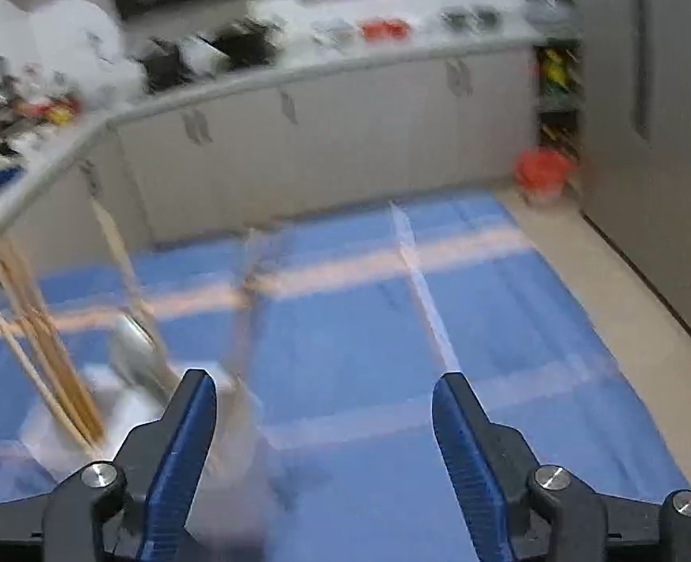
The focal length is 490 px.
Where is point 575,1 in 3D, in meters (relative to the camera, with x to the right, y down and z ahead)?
(1.153, -1.344, 1.907)

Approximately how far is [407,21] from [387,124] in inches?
28.66

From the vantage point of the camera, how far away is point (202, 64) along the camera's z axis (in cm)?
226.4

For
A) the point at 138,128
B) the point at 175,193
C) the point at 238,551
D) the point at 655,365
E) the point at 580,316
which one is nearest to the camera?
the point at 238,551

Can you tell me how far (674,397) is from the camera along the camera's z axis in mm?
1146

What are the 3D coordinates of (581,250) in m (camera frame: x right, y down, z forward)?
(0.950, -0.114, 1.795)

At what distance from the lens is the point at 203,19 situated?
2.214m

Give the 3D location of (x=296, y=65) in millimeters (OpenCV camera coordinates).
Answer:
(-208, -943, 1980)

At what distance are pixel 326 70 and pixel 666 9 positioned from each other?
139.3cm

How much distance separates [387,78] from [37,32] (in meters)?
1.995

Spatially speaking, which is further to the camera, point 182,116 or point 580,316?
point 182,116

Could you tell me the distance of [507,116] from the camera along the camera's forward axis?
2.142 metres

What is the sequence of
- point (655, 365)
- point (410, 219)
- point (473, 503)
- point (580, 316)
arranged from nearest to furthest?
point (473, 503)
point (580, 316)
point (410, 219)
point (655, 365)

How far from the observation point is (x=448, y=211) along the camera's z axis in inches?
24.03

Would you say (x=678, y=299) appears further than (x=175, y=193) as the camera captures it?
No

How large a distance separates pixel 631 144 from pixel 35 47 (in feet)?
9.774

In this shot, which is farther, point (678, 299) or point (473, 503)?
point (678, 299)

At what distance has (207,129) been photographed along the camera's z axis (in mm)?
2036

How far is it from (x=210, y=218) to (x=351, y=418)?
6.816ft

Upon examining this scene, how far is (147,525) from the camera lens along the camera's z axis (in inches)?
2.67

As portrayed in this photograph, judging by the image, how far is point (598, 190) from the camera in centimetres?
177.0

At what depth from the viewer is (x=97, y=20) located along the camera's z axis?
2.118 metres

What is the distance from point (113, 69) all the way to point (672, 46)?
2600mm
